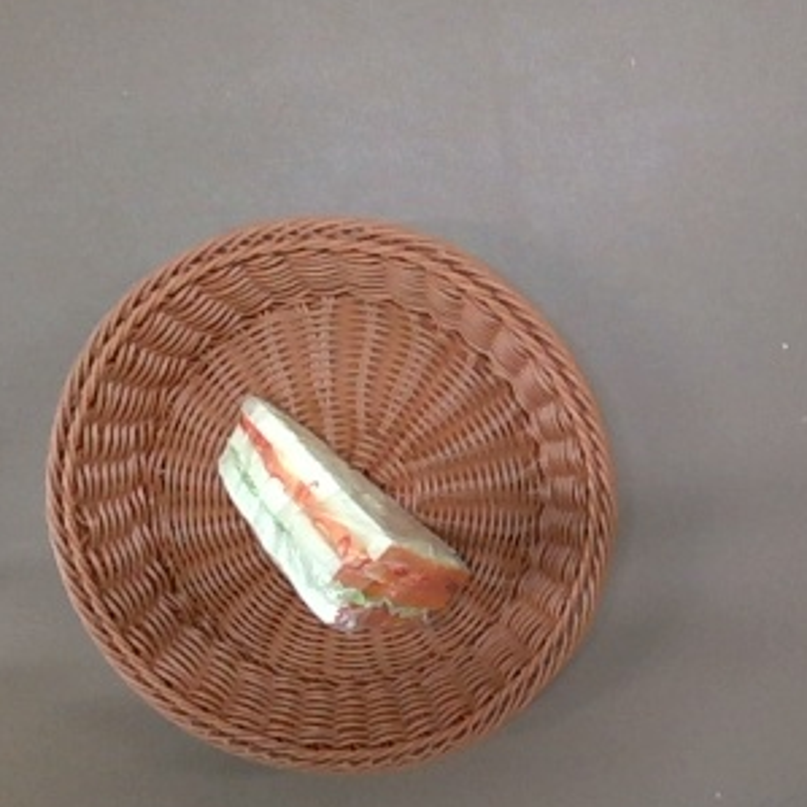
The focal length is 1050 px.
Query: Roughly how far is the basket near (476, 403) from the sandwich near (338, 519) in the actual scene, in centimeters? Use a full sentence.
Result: Taking depth into account, the basket near (476, 403) and the sandwich near (338, 519) are 12.3 cm apart.
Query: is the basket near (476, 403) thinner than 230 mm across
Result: No
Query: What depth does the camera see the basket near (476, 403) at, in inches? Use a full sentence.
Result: The basket near (476, 403) sits 22.7 in from the camera.
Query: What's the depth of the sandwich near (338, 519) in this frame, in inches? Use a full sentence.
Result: In camera coordinates, the sandwich near (338, 519) has a depth of 19.3 in.
